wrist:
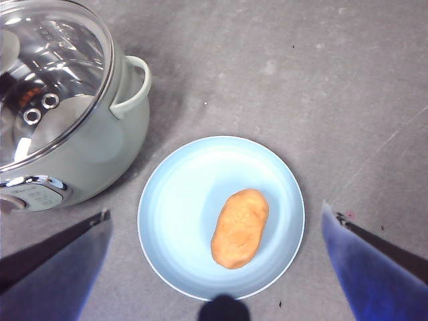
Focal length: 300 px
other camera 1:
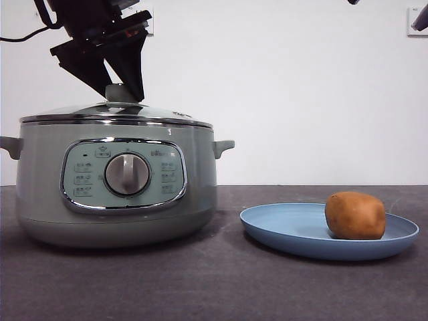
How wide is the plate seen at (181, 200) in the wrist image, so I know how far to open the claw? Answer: About 19.9 centimetres.
